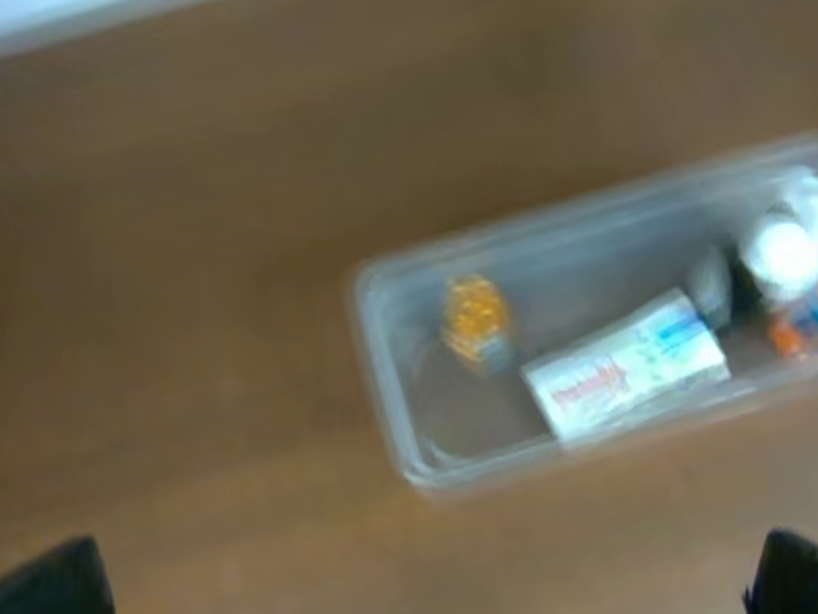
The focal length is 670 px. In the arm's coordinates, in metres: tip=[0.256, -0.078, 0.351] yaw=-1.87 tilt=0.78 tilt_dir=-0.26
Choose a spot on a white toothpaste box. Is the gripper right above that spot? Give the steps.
White toothpaste box: at (653, 354)
Going straight down, the gripper lands at: (457, 563)
Gap right in the image ≈ 0.132 m
Gap up in the image ≈ 0.133 m
Image right, in the arm's axes = (cos(yaw), sin(yaw)) = (cos(-1.87), sin(-1.87)) = (-0.295, -0.956)
Image up, in the arm's axes = (-sin(yaw), cos(yaw)) = (0.956, -0.295)
Move = gap right · image right + gap up · image up = 0.132 · (-0.295, -0.956) + 0.133 · (0.956, -0.295) = (0.088, -0.165) m
New position = tip + move = (0.256, -0.078) + (0.088, -0.165) = (0.344, -0.243) m
Length of the move = √(0.088² + (-0.165)²) = 0.187 m
Lined up (within 0.02 m)? 0.187 ≥ 0.02, so no
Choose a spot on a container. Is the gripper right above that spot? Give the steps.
Container: at (589, 257)
Going straight down, the gripper lands at: (457, 563)
Gap right in the image ≈ 0.087 m
Gap up in the image ≈ 0.188 m
Image right, in the arm's axes = (cos(yaw), sin(yaw)) = (cos(-1.87), sin(-1.87)) = (-0.295, -0.956)
Image up, in the arm's axes = (-sin(yaw), cos(yaw)) = (0.956, -0.295)
Move = gap right · image right + gap up · image up = 0.087 · (-0.295, -0.956) + 0.188 · (0.956, -0.295) = (0.154, -0.139) m
New position = tip + move = (0.256, -0.078) + (0.154, -0.139) = (0.410, -0.217) m
Length of the move = √(0.154² + (-0.139)²) = 0.207 m
Lined up (within 0.02 m)? 0.207 ≥ 0.02, so no
